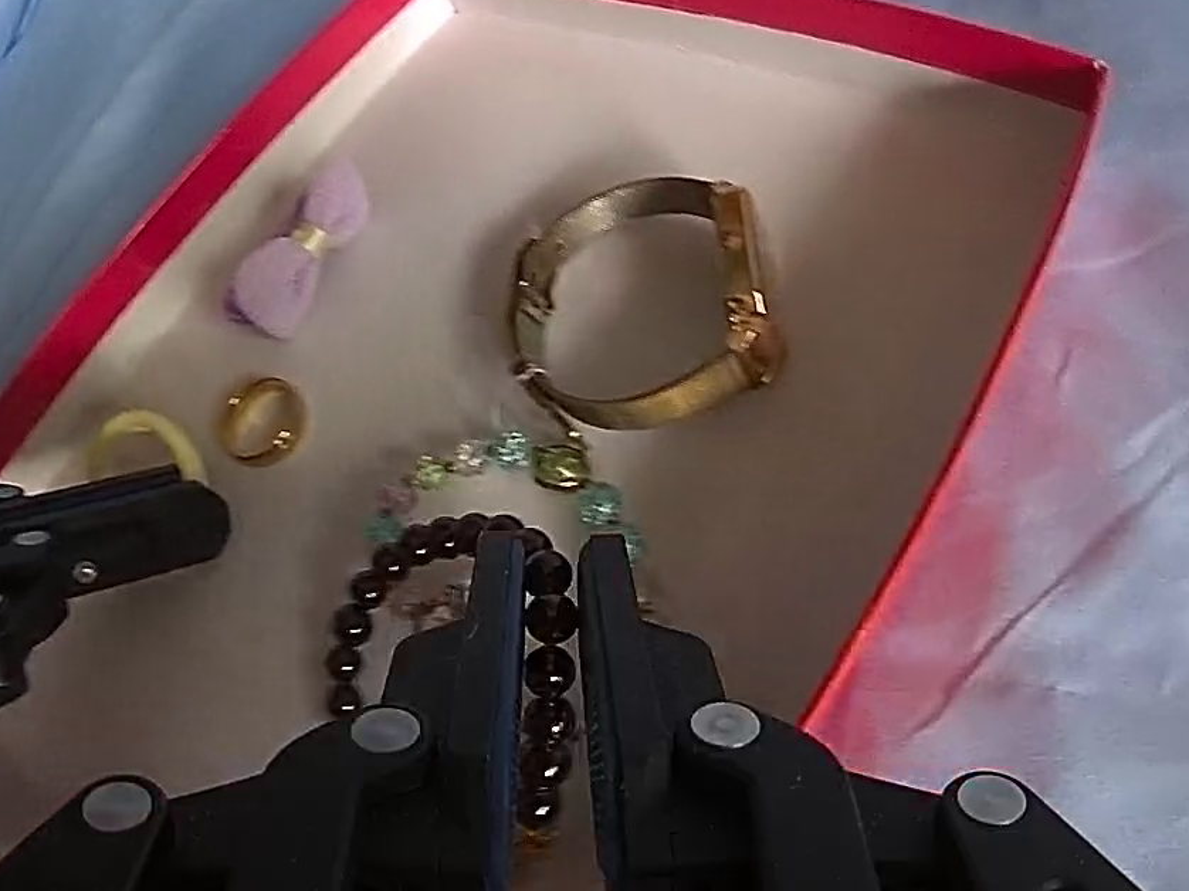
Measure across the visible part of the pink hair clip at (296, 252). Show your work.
Real size ≈ 4.9 cm
Opposite edges: (250, 323), (354, 166)
Size in pixels = √((354 − 250)² + (323 − 166)²) = 188 px
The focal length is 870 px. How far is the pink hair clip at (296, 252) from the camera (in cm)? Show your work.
Distance = focal length × real size ÷ size in pixels = 870 × 4.9 ÷ 188 = 22.7 cm
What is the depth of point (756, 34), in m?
0.207
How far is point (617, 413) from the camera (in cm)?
16.3
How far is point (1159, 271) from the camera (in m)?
0.144
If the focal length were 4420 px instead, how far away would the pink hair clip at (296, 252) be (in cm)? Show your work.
Distance = focal length × real size ÷ size in pixels = 4420 × 4.9 ÷ 188 = 115.2 cm
